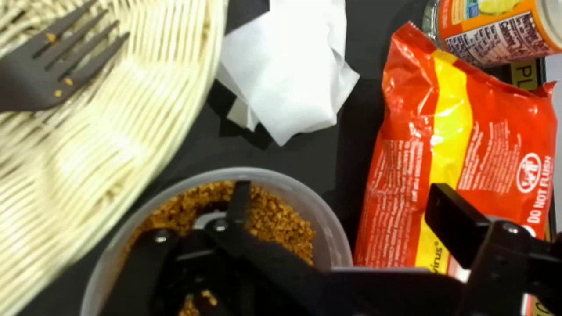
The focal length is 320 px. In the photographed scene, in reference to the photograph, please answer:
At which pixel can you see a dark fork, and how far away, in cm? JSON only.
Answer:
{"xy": [39, 72], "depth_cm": 13.0}

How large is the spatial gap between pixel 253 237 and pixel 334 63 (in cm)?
10.8

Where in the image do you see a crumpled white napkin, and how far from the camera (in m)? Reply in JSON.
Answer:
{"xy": [290, 70], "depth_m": 0.164}

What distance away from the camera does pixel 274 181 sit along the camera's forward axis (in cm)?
16.3

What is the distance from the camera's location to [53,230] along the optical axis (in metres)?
0.103

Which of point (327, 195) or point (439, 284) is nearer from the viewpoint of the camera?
point (439, 284)

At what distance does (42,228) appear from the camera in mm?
105

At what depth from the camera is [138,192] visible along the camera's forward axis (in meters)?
0.104

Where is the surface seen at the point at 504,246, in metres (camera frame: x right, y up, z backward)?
(0.068, -0.027, -0.098)

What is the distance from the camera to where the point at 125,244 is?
142 mm

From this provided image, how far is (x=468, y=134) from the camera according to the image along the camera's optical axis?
166 millimetres

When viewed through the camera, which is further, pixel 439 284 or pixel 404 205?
pixel 404 205

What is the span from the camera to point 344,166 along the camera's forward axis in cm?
20.6

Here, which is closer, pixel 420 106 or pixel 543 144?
pixel 420 106

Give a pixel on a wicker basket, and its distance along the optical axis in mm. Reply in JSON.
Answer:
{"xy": [175, 118], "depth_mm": 113}

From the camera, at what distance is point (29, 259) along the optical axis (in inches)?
3.91

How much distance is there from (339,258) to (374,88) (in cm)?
11.1

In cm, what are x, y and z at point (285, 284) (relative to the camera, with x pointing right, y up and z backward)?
(0.1, -3.1, -8.0)

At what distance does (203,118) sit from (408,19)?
5.87 inches

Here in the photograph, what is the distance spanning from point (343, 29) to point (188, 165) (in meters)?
0.110
